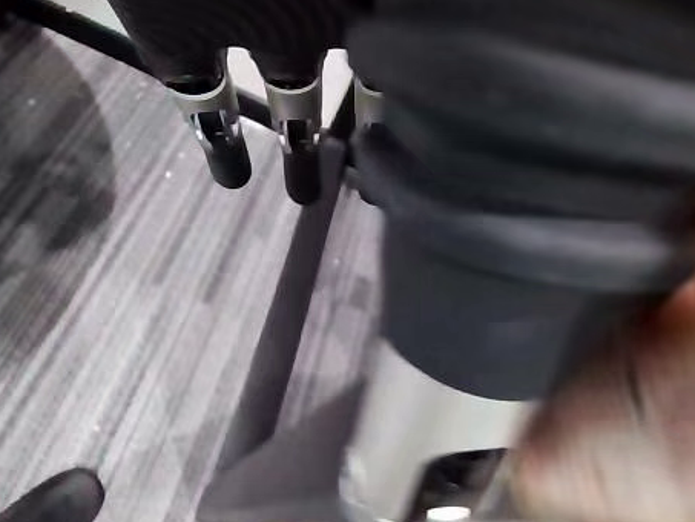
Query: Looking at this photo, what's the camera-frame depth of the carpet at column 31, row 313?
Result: About 56.4 centimeters.
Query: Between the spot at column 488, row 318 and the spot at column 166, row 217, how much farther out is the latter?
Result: About 62.1 centimeters.
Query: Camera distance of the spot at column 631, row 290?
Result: About 6.3 centimeters.
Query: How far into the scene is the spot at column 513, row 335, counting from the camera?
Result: About 7.3 centimeters.
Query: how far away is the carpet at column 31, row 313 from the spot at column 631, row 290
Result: About 65.7 centimeters.
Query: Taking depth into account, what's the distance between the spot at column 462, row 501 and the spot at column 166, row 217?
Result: About 66.6 centimeters.
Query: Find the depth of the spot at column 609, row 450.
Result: About 9.7 centimeters.
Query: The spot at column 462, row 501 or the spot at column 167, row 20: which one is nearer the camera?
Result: The spot at column 167, row 20.
